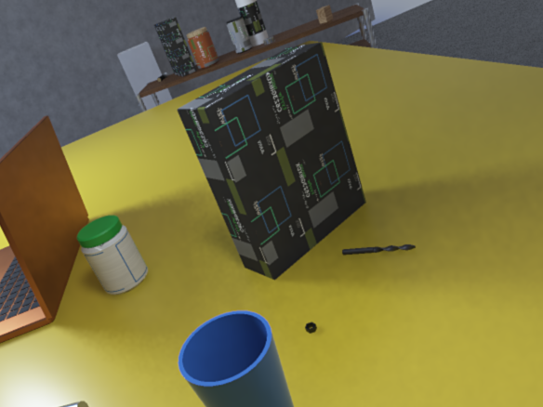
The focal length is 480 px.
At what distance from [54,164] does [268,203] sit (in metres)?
0.467

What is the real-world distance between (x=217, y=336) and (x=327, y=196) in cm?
28.5

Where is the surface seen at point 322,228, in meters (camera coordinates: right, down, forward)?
(0.062, 0.030, 0.593)

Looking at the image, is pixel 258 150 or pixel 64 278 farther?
pixel 64 278

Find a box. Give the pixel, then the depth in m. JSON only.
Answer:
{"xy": [276, 157], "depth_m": 0.528}

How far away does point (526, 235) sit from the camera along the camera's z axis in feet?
1.612

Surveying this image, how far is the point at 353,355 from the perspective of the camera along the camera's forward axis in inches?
16.65

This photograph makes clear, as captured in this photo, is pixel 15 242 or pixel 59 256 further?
pixel 59 256

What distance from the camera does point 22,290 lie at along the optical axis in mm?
715

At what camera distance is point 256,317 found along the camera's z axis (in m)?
0.336

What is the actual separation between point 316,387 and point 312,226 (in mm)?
219

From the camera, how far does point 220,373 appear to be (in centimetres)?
35.6

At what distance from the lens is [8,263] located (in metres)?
0.835

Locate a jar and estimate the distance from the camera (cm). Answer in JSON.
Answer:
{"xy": [112, 255], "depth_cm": 60.5}

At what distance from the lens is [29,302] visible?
673 millimetres

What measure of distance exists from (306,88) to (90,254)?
0.342m

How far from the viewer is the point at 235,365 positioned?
1.189ft

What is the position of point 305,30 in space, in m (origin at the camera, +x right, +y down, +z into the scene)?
(0.122, -0.632, 1.757)

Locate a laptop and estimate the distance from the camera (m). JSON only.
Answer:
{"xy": [37, 241], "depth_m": 0.641}

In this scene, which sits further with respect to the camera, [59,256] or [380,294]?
[59,256]
